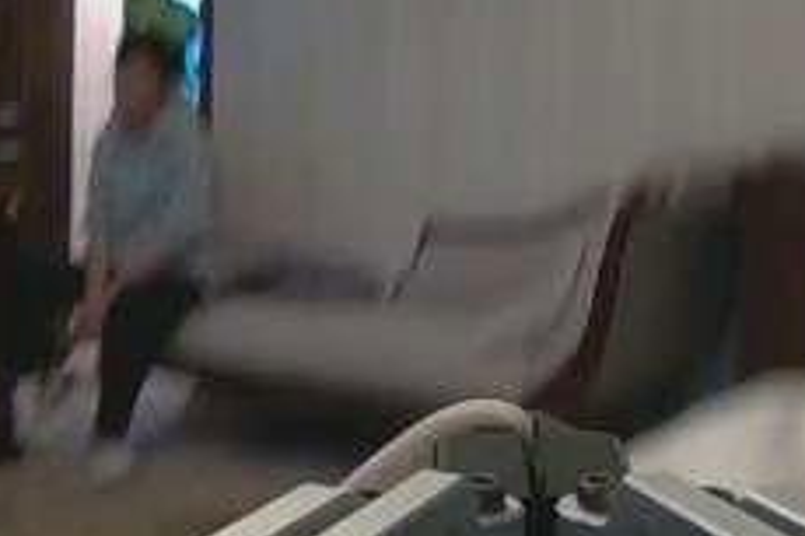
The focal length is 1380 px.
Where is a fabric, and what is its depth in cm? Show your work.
Location: (152, 208)
Edge pixels: (145, 263), (158, 116)
Apparent size = sqrt((158 - 145)^2 + (263 - 116)^2) = 148 px
Real size ≈ 42.6 cm
Distance from the camera = focal length * real size / apparent size = 1380 * 42.6 / 148 = 397.2 cm
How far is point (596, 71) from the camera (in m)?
4.008
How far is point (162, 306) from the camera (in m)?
3.876
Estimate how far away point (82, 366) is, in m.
4.076
